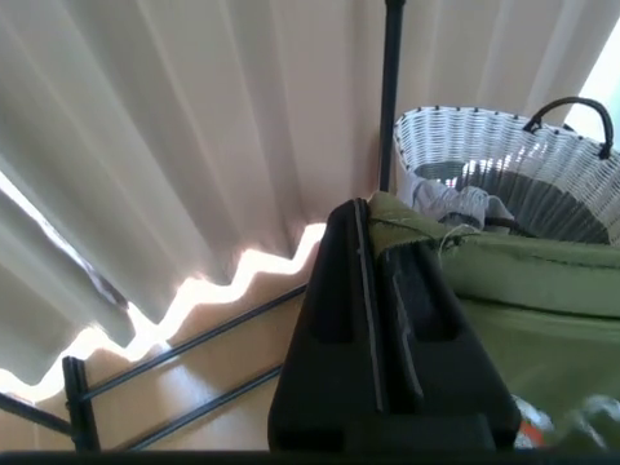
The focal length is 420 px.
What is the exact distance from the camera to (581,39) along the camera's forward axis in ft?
3.419

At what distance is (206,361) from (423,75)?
0.823 m

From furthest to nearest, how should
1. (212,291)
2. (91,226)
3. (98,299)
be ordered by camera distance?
(212,291) > (98,299) > (91,226)

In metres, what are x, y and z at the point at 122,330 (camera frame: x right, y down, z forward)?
(-0.443, 0.231, 1.029)

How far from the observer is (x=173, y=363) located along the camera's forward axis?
1047 mm

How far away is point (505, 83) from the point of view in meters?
1.010

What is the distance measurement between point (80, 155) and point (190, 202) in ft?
0.695

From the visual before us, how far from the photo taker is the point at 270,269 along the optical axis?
45.13 inches

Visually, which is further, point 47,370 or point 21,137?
point 47,370

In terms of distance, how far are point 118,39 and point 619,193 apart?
2.904ft

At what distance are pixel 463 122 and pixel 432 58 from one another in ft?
0.474

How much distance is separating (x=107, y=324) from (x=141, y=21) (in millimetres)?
674

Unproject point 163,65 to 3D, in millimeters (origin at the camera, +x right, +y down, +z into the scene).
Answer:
(-221, -254, 654)

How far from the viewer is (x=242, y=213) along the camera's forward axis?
967mm

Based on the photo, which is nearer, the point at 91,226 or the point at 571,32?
the point at 91,226

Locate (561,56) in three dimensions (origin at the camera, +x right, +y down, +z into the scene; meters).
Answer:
(0.651, -0.458, 1.053)

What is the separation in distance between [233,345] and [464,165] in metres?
0.698

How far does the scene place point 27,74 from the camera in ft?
1.933

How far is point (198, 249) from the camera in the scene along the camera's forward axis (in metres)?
0.964

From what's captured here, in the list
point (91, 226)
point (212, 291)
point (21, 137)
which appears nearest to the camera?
point (21, 137)

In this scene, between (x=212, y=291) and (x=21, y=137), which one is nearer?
(x=21, y=137)

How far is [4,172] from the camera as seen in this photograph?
643mm

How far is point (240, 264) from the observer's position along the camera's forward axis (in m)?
1.109
